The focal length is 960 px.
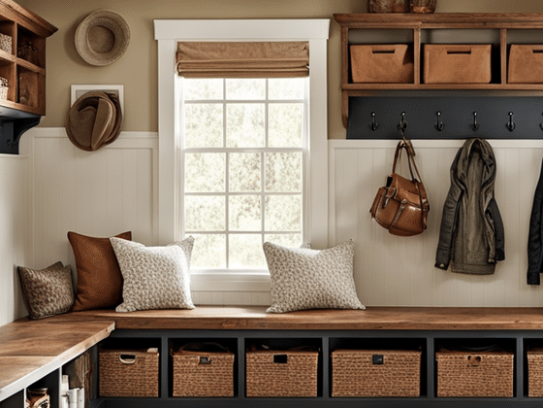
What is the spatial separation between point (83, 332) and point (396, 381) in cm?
189

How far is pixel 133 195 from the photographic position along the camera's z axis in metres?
6.36

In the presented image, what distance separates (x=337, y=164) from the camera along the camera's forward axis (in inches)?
250

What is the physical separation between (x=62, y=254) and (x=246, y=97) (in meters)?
1.61

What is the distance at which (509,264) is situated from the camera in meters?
6.32

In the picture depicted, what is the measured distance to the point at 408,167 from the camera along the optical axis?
20.8 feet

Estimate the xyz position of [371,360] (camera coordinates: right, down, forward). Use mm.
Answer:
(601, 940, 5732)

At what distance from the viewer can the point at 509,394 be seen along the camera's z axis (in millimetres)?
5742

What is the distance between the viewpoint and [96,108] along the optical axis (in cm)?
631

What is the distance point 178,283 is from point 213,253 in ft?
1.66

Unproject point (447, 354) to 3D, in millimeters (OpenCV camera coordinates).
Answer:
(1054, 900, 5756)

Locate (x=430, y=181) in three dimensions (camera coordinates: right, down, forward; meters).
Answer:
(1.04, -0.15, 6.33)

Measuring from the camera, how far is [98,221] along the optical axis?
636 centimetres

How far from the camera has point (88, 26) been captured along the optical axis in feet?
20.7

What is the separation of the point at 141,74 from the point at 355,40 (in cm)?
143

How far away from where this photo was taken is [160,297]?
5.93 metres

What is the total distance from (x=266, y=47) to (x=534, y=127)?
5.99 feet

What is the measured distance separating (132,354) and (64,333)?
0.63 meters
